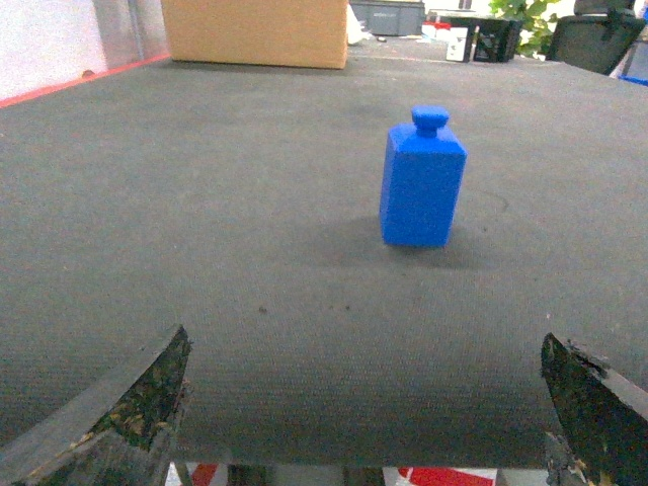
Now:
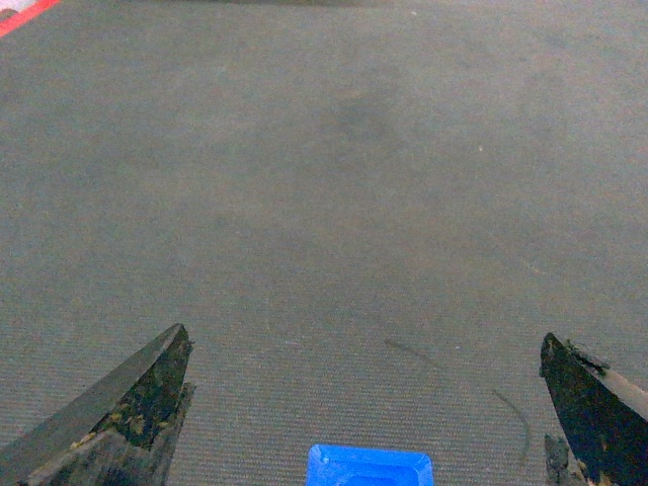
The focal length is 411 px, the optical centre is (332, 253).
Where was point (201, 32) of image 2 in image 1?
[241, 82]
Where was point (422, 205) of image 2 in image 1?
hidden
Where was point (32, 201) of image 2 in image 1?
[152, 133]
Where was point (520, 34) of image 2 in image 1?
[472, 88]
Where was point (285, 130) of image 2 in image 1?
[317, 114]
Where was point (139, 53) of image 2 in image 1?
[198, 88]
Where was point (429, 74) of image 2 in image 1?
[411, 99]
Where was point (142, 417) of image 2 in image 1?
on the gripper
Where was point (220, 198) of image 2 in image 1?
[283, 133]
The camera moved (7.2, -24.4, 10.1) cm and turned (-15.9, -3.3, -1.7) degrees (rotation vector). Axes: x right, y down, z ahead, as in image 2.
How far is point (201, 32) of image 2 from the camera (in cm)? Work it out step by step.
Match in image 1: (241, 82)
Lens distortion: small
Without the rotation = (241, 82) rotated by (15.9, 3.3, 1.7) degrees = (260, -73)
Disparity in y = -73 - 32 = -105 px
Pixels from centre = -73 - 253 = -326 px
Depth = (focal length * move down - pixels from centre * move ahead) / disparity = (411 * (-24.4) - (-326) * 10.1) / (-105) = (-10028.4 - (-3292.6)) / (-105) = -6735.8 / (-105) = 64.2 cm
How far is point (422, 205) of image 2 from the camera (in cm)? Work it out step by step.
Match in image 1: hidden, so can't triangulate
Estimated depth: about 36.1 cm
